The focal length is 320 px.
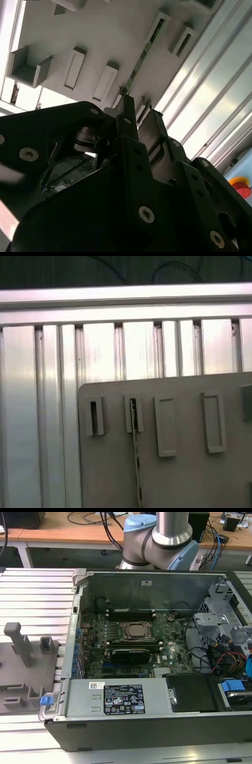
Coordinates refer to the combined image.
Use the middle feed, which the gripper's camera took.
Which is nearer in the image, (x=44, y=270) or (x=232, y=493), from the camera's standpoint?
(x=232, y=493)

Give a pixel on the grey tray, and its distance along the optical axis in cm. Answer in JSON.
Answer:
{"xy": [202, 487], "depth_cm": 29.8}

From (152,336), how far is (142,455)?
11.9 cm

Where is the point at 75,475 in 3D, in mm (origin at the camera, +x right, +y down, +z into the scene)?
(-49, 92, 306)

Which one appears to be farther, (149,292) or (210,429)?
(149,292)

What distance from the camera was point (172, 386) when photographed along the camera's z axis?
307 mm

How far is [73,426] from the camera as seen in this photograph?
312 mm

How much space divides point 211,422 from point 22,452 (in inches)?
7.32

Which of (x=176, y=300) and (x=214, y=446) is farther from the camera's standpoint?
(x=176, y=300)

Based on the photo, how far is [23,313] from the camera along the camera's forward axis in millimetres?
323

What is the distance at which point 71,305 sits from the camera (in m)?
0.330

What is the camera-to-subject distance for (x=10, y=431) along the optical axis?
0.311 m

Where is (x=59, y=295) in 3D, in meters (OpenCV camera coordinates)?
(-0.066, -0.086, 0.323)

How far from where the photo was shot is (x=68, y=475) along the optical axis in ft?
1.006

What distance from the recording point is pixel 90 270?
120.0cm

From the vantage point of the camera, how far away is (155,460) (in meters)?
0.300

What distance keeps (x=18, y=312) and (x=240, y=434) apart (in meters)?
0.251

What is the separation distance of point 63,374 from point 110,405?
2.23 inches
